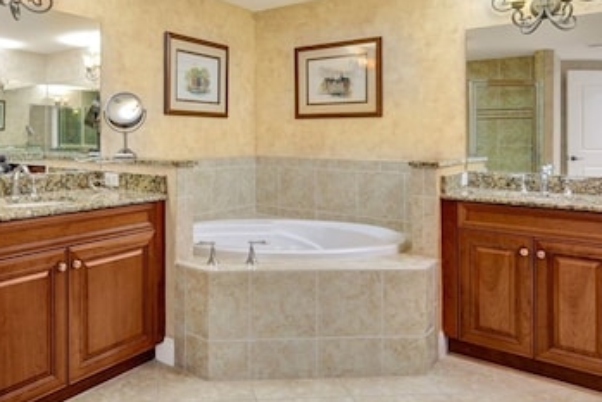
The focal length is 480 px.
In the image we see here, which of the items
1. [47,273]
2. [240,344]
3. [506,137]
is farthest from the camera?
[506,137]

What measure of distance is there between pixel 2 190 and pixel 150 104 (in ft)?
3.67

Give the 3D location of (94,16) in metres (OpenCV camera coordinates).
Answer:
(-1.20, -1.08, 2.53)

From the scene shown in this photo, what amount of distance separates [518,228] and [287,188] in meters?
1.64

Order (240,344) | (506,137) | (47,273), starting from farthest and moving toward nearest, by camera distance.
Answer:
1. (506,137)
2. (240,344)
3. (47,273)

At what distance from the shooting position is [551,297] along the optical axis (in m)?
2.70

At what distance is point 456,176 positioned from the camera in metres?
2.95

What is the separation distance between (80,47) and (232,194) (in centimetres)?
165

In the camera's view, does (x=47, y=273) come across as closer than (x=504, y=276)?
Yes

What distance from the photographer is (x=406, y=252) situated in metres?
2.91

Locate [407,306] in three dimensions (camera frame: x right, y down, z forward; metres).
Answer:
(0.50, 0.51, 2.63)

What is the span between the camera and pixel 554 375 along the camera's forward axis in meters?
2.75

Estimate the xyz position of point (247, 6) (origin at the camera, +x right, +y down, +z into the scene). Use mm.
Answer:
(-427, -1570, 3695)

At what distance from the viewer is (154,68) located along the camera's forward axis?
2979 millimetres

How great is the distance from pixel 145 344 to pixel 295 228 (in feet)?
4.73

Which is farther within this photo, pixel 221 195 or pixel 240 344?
pixel 221 195

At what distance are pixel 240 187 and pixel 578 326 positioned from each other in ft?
7.24

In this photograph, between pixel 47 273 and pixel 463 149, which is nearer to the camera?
pixel 47 273

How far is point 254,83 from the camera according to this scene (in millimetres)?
3959

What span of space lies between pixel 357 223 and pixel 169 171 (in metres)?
1.58

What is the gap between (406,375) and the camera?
2.65 meters

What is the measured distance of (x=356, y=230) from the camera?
134 inches

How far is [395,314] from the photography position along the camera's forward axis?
8.58 ft
